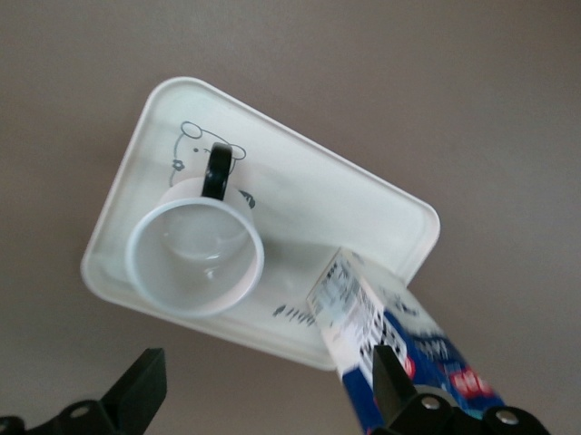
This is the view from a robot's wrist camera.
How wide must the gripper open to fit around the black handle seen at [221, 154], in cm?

1.7 cm

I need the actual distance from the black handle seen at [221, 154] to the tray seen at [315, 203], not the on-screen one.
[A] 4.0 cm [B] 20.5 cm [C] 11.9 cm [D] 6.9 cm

[C]

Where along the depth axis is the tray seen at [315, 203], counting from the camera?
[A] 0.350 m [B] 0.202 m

[A]

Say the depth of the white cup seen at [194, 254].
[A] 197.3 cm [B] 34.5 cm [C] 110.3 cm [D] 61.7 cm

[B]

